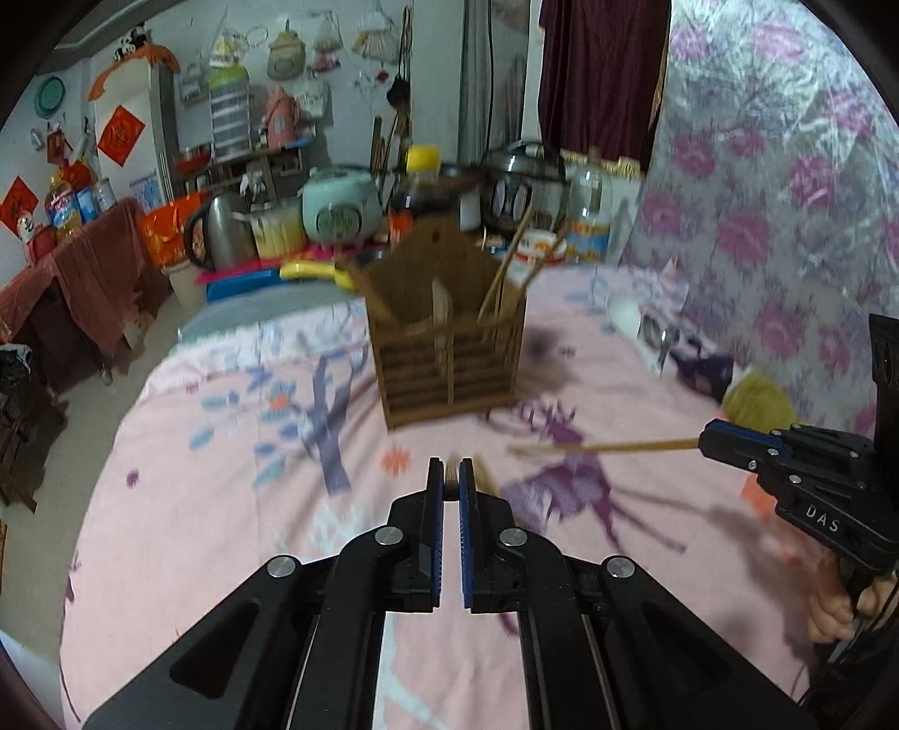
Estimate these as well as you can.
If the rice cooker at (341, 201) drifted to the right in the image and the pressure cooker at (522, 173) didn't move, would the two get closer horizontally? yes
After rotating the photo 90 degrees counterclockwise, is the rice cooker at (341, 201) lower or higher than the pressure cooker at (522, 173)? lower
